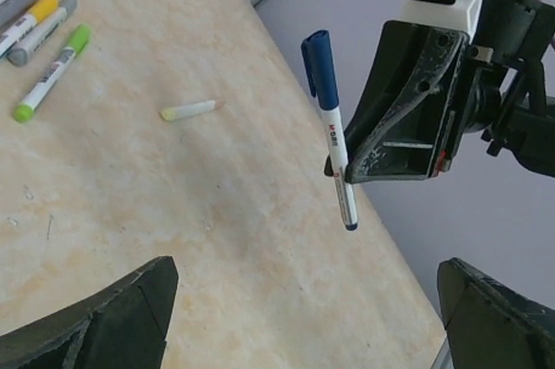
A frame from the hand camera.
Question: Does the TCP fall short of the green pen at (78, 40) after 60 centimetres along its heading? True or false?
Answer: False

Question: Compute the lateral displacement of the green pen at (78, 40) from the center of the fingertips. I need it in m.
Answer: Close to 0.195 metres to the left.

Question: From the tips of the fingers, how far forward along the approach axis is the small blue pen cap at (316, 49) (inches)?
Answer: Close to 5.0 inches.

